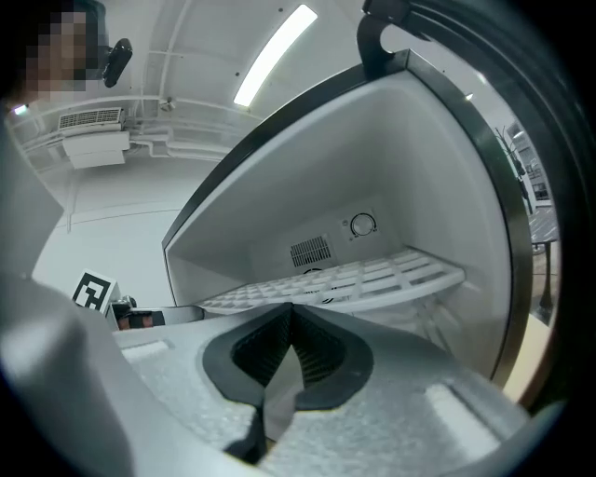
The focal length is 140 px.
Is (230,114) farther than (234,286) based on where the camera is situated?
Yes

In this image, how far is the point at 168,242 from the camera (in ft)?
0.638

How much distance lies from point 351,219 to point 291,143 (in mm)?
202

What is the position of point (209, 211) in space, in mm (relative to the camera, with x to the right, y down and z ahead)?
(-92, -26, 135)

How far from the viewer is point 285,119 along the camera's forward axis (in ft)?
0.245

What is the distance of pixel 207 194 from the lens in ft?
0.392

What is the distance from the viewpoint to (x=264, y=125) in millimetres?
81

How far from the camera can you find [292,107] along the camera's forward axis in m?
0.071

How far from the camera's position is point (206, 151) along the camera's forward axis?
1.612 meters

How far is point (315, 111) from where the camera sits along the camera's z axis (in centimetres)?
6.6

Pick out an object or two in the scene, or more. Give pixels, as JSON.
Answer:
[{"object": "shelf", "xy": [372, 279]}]

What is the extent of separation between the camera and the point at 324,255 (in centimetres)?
28.1

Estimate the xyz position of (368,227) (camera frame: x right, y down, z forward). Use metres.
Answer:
(0.130, -0.015, 0.239)

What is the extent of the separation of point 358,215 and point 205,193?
0.238 m

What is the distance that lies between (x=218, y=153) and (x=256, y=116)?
29.61 inches

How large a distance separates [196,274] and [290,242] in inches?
8.38

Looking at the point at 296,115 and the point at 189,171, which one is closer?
the point at 296,115

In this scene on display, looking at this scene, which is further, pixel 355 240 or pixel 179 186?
pixel 179 186
